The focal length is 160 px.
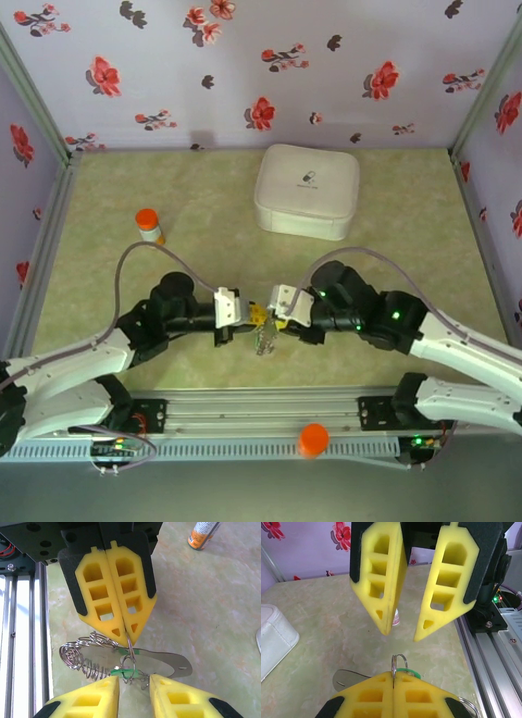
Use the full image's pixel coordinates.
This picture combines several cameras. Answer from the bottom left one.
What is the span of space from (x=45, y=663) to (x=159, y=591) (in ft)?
0.85

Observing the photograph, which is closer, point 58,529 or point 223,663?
point 58,529

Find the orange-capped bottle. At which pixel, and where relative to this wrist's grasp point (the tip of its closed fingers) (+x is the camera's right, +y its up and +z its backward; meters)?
(202, 534), offset (0.172, 0.247, -0.295)

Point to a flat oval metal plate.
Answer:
[167,663]

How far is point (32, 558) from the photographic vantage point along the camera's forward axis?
11.0cm

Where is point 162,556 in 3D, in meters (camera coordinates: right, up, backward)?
(0.078, 0.158, -0.396)

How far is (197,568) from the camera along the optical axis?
400 mm

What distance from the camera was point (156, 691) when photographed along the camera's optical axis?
72 mm

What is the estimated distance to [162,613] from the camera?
1.081 feet

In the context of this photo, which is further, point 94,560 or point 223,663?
point 223,663

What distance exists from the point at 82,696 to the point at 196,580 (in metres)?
0.39

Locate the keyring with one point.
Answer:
(77, 658)

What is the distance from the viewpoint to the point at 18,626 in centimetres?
27.3

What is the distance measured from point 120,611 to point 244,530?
625 millimetres

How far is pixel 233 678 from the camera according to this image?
0.986 ft

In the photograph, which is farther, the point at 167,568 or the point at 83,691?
the point at 167,568

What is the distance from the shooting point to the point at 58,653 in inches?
10.41

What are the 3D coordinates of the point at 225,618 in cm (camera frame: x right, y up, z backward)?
(21.0, 0.4, -35.4)

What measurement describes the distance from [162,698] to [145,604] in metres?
0.06

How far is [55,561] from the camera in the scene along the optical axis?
12.6 cm
